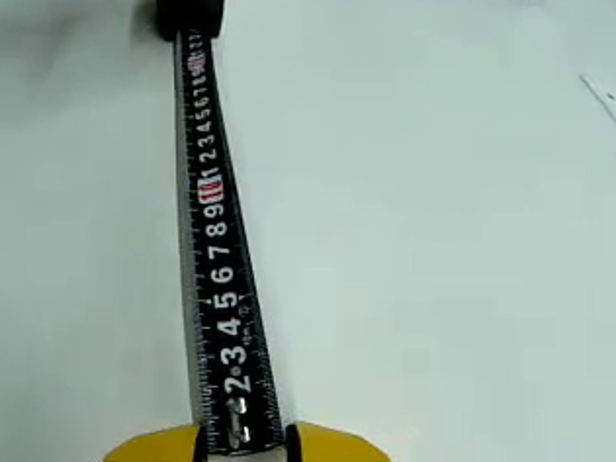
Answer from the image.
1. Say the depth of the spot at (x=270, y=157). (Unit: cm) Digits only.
19
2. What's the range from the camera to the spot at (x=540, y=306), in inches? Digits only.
6
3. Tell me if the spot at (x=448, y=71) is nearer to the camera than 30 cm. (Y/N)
Y.
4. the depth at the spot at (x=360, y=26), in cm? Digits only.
28
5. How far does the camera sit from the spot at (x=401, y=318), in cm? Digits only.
15
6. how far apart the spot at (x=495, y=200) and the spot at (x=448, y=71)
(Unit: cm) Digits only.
11
